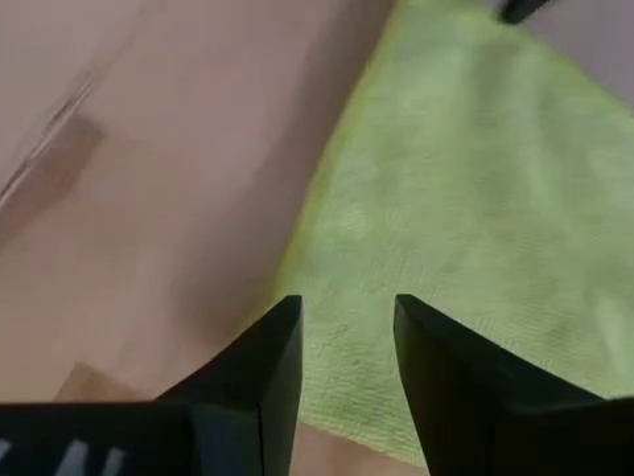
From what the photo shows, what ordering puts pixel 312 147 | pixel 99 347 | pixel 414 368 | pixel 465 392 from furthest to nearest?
1. pixel 312 147
2. pixel 99 347
3. pixel 414 368
4. pixel 465 392

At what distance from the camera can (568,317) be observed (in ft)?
0.505

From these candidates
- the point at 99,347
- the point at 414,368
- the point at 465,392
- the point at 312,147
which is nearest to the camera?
the point at 465,392

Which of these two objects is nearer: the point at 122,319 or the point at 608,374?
the point at 122,319

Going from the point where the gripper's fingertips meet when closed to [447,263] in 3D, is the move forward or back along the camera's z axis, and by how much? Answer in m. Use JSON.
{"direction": "forward", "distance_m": 0.040}

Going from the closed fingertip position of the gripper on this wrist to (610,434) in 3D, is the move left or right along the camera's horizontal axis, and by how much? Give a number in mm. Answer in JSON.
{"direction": "right", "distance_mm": 19}

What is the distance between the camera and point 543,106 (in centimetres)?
16.8

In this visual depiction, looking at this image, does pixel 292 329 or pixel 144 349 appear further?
pixel 144 349

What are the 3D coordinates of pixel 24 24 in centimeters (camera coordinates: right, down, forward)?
(-9.6, -7.0, 13.8)

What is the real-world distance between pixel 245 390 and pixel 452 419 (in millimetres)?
37

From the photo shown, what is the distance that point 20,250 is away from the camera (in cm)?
12.4

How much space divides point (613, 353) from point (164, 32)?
195 millimetres

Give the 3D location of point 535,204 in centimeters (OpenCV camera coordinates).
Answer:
(8.1, -1.2, 16.0)

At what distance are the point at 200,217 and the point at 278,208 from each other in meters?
0.025

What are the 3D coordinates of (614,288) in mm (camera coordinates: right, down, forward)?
(111, 19, 160)

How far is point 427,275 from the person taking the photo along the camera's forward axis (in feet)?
0.480

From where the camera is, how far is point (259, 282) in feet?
0.445

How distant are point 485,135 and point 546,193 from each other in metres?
0.031

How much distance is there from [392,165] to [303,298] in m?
0.056

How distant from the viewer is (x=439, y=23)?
167mm

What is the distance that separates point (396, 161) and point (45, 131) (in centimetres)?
11.5

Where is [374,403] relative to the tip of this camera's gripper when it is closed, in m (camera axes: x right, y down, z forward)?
(0.009, 0.031, 0.021)

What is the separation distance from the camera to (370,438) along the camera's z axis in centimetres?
12.7

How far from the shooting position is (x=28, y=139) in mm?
131

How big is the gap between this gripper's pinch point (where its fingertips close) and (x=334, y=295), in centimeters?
2.7

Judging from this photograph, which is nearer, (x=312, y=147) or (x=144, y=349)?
(x=144, y=349)

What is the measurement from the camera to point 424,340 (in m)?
0.083
